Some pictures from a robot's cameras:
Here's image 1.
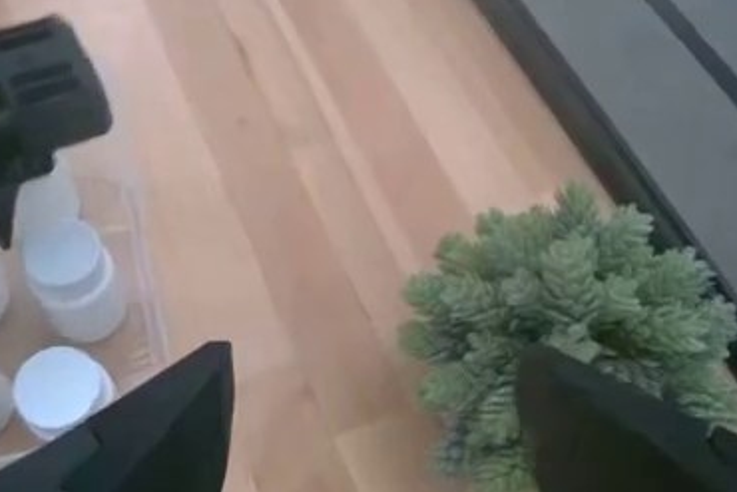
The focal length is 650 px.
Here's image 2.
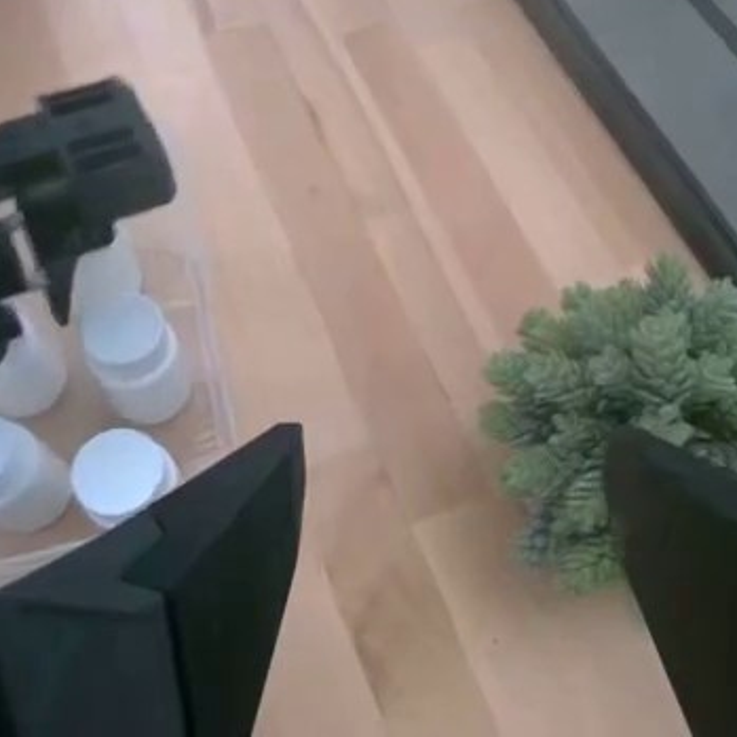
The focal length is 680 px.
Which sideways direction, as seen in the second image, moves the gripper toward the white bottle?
left
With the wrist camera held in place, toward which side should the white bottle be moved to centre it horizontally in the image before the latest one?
right
